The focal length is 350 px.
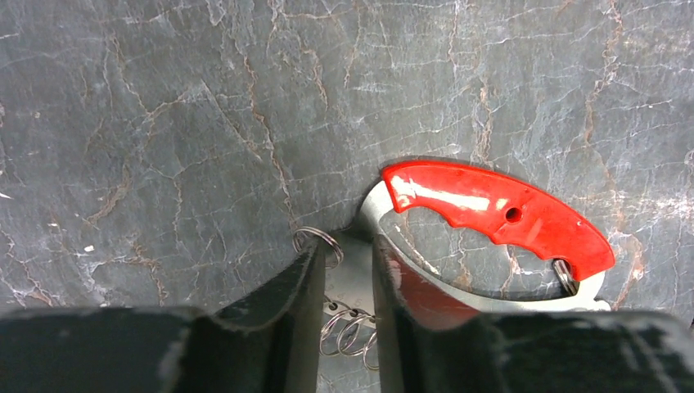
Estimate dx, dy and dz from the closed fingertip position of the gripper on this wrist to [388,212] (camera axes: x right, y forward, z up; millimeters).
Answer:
(17, 4, 12)

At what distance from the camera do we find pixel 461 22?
13.3 centimetres

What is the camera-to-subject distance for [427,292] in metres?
0.09

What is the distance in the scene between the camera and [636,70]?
0.475 ft

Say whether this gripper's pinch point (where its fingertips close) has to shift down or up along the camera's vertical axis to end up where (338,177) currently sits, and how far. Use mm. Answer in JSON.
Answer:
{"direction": "up", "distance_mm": 27}

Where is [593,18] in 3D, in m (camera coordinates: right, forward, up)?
(0.094, 0.137, 0.070)

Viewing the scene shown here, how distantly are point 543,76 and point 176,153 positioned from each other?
14.9 cm

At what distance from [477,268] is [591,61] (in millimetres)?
99

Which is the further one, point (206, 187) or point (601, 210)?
point (601, 210)

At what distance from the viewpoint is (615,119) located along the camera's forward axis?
0.15 meters

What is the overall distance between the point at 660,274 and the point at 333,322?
16.7 cm

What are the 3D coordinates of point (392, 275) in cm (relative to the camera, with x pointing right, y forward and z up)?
(1.1, 10.0, -2.2)

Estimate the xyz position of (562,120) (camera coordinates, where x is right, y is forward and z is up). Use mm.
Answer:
(89, 148, 33)

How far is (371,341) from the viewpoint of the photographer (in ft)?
0.57

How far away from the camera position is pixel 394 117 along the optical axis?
141 millimetres

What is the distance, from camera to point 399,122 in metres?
0.14

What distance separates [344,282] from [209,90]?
9.8 centimetres

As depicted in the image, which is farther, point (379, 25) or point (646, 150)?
point (646, 150)

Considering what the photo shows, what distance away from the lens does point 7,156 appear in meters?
0.13

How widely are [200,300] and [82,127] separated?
0.08 meters

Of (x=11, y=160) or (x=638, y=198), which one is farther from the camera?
(x=638, y=198)

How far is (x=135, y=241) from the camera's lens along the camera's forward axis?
147 millimetres

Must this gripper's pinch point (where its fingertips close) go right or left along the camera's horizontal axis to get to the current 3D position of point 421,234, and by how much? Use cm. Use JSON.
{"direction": "right", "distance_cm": 3.3}

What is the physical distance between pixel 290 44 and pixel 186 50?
3.8 centimetres

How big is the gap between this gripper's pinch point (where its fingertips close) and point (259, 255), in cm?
3.9
